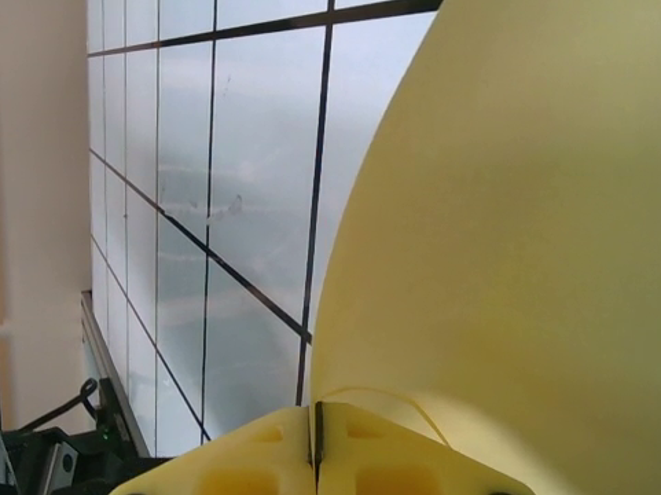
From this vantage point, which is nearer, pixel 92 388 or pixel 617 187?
pixel 617 187

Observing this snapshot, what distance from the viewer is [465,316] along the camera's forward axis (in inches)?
4.63

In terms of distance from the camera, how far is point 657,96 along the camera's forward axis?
0.085m

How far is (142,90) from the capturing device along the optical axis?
361 millimetres

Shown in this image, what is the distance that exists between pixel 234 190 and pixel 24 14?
55.8cm

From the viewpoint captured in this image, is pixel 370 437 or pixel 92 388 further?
pixel 92 388

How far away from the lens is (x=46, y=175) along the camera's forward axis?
0.674 m

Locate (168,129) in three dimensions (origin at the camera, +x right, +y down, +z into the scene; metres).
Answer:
(-0.095, -0.068, 0.310)

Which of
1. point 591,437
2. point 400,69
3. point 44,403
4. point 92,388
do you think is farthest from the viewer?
point 44,403

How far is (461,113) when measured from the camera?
0.109 m

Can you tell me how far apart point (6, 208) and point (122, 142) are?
0.339m

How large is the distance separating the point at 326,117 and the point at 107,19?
38.2 cm

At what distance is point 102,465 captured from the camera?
17.4 cm

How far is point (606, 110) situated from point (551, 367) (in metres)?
0.048

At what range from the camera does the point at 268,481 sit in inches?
2.80

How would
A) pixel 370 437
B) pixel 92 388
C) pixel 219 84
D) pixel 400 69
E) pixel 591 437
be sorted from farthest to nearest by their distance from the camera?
pixel 92 388
pixel 219 84
pixel 400 69
pixel 591 437
pixel 370 437

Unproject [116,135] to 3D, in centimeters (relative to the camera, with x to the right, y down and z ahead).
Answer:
(-18.5, -9.6, 45.6)

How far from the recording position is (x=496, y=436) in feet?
0.380

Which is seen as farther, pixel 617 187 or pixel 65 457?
pixel 65 457

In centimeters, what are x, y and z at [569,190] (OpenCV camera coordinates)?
(4.2, -1.0, 9.7)

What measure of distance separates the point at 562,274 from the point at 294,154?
0.103 m

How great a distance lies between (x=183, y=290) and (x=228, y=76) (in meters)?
0.133

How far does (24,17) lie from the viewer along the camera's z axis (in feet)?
2.012
